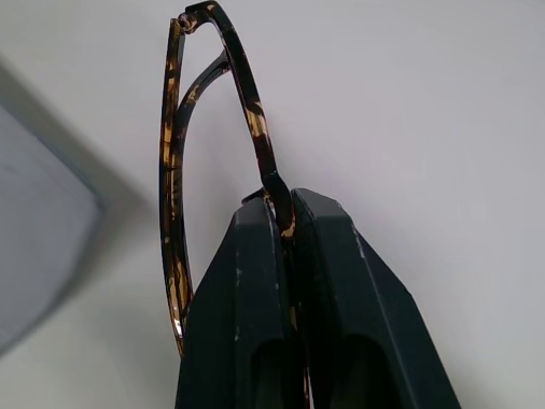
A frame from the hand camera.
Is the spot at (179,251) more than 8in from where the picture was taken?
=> Nope.
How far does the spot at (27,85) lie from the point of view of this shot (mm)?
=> About 167mm.
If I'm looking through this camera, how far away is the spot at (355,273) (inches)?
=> About 2.6in.
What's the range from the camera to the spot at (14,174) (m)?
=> About 0.143m.
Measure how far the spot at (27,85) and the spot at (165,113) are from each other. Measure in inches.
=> About 3.5in.
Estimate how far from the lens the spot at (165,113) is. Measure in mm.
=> About 120mm.
